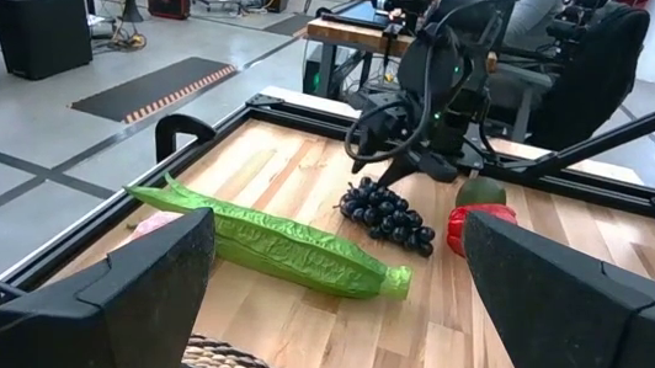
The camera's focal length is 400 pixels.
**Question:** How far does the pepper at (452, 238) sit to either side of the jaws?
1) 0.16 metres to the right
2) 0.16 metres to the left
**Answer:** 1) 0.16 metres to the right

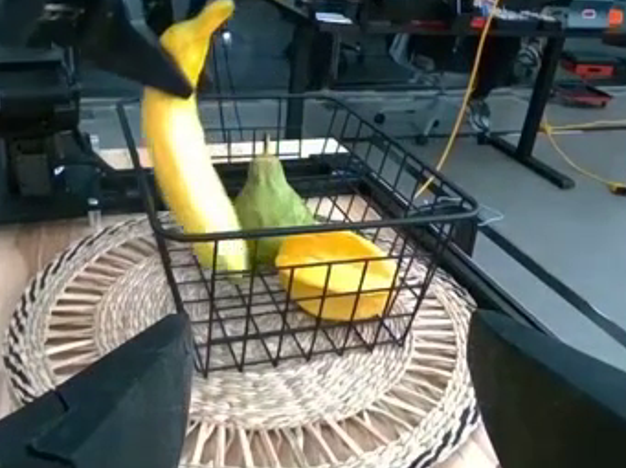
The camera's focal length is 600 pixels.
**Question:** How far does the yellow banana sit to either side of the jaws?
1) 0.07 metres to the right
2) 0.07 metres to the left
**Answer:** 2) 0.07 metres to the left

